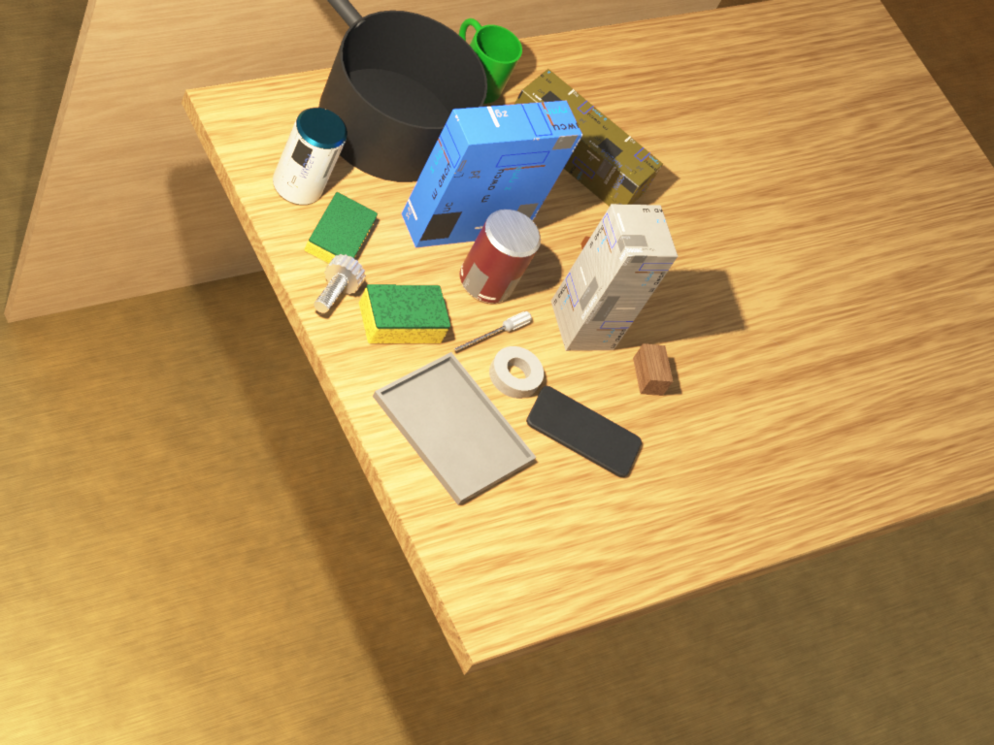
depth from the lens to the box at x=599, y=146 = 2.80 meters
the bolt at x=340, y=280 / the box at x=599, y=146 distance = 0.45 meters
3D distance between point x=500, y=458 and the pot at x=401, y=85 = 0.59 meters
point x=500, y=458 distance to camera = 2.54 meters
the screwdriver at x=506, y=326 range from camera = 2.65 meters
